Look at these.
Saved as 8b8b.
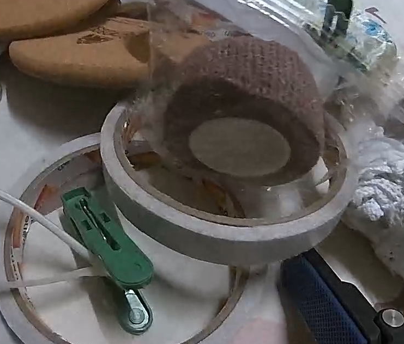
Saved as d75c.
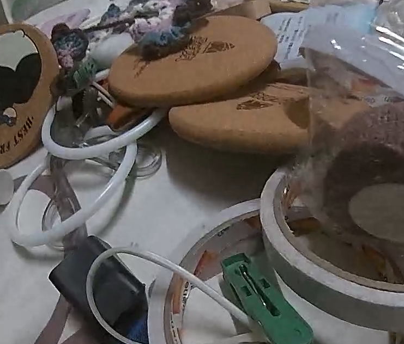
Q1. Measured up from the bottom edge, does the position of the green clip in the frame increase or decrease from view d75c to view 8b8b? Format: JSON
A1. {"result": "increase"}

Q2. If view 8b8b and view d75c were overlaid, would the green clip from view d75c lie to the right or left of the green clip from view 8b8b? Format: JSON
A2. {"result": "right"}

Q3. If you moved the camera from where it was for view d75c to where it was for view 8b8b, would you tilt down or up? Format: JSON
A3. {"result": "down"}

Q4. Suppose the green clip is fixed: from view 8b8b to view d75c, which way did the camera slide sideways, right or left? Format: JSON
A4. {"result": "left"}

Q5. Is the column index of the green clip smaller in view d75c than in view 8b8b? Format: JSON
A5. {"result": "no"}

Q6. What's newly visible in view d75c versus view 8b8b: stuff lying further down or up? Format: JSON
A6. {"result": "up"}

